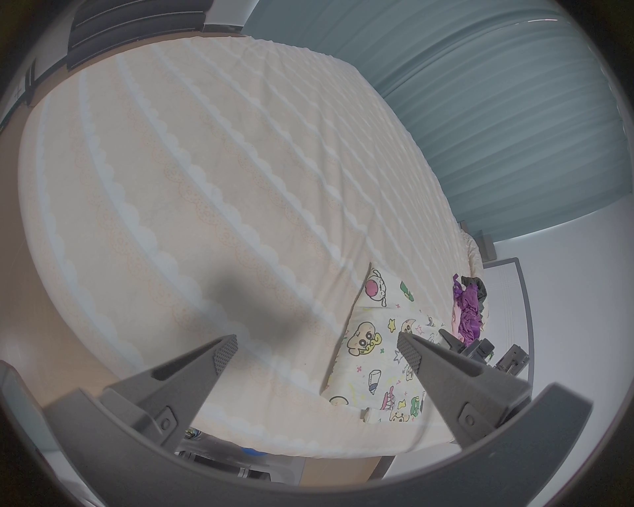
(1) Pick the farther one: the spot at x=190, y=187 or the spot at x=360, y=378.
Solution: spot at x=360, y=378
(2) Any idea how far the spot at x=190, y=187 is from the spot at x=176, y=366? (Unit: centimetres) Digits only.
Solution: 16.1
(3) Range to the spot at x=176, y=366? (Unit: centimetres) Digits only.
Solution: 4.6
